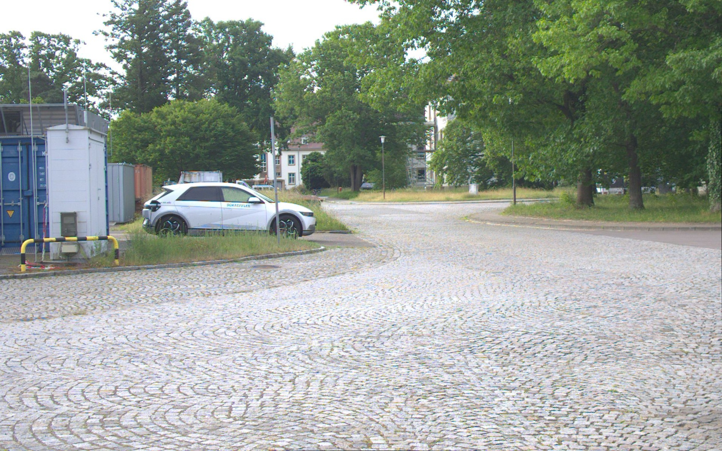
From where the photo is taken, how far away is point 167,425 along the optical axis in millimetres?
8413

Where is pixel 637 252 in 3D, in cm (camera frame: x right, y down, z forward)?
(580, 66, 2676)

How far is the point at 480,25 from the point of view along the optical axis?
4599 cm

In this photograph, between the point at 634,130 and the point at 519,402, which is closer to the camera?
the point at 519,402

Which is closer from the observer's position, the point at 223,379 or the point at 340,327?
the point at 223,379

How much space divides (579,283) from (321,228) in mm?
15788

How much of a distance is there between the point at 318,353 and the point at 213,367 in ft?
3.56

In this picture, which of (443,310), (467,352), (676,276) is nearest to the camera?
(467,352)

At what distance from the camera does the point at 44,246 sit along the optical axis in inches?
1142

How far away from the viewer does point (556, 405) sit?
30.2 feet

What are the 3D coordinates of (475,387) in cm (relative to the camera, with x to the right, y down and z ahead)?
(91, 129, 1004)

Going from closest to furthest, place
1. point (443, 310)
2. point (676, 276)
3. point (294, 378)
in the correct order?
1. point (294, 378)
2. point (443, 310)
3. point (676, 276)

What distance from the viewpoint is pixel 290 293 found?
19192 millimetres

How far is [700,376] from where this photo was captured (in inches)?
429

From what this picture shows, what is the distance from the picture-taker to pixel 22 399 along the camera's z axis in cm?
946

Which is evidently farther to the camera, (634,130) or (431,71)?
(431,71)

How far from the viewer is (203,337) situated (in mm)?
13109

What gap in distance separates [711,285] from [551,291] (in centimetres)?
224

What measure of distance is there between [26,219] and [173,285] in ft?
27.5

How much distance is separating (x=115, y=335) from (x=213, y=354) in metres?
2.19

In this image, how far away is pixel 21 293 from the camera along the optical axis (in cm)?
2068

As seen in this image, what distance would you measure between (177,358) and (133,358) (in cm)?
40

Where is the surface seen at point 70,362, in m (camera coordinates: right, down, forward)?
(-2.54, 1.24, 11.35)
